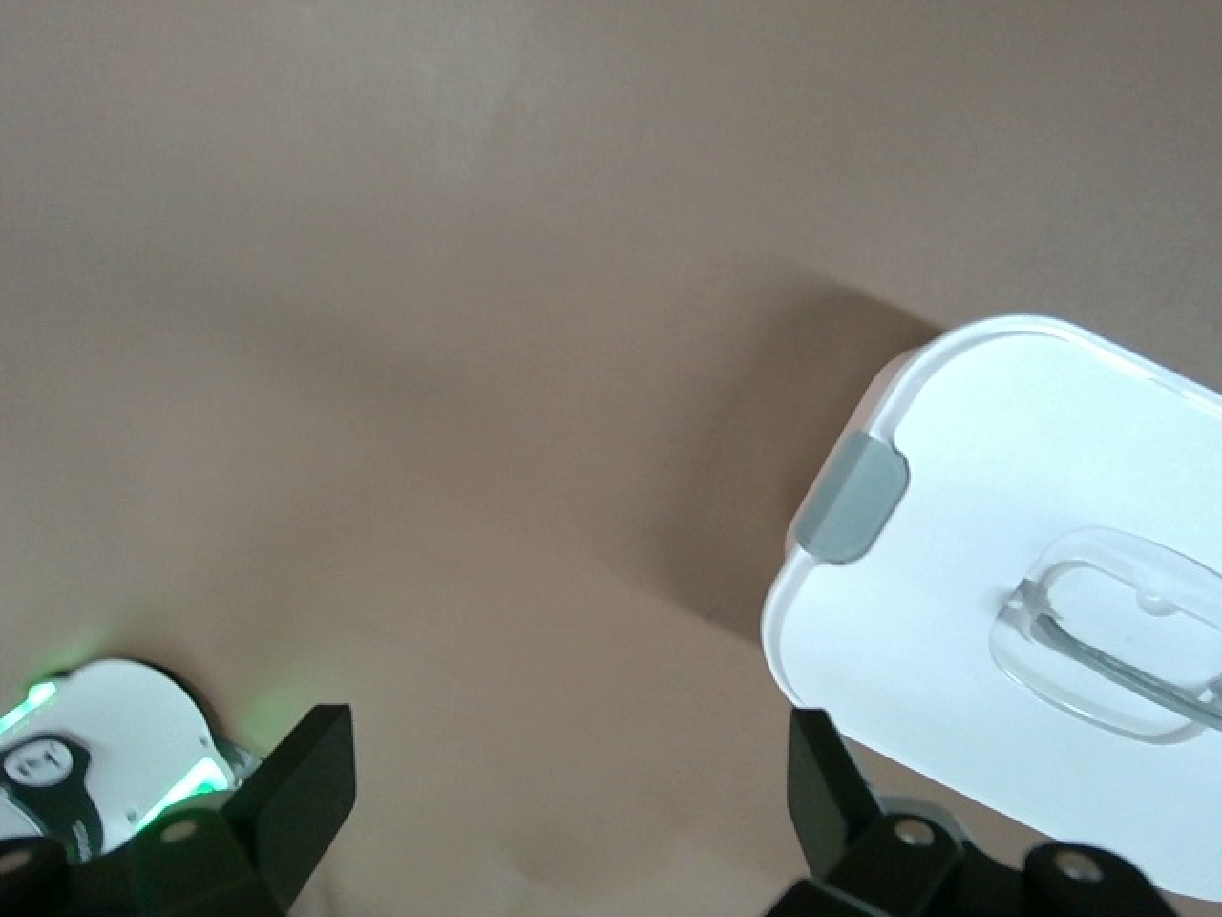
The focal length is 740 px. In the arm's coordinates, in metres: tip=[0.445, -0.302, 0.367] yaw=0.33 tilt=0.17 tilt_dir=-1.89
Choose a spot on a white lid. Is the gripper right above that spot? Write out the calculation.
White lid: pixel (995, 600)
Spot straight below the gripper: (658, 435)
Error right in the image ~ 0.179 m
Error up in the image ~ -0.055 m
Image right, in the arm's axes = (cos(yaw), sin(yaw)) = (cos(0.33), sin(0.33)) = (0.946, 0.324)
Image up, in the arm's axes = (-sin(yaw), cos(yaw)) = (-0.324, 0.946)
Move = error right * image right + error up * image up = 0.179 * (0.946, 0.324) + (-0.055) * (-0.324, 0.946) = (0.187, 0.006) m
Goal = tip + move = (0.445, -0.302) + (0.187, 0.006) = (0.632, -0.296) m
Distance to move = sqrt(0.187**2 + 0.006**2) = 0.187 m
Lined up (within 0.02 m)? 0.187 >= 0.02, so no
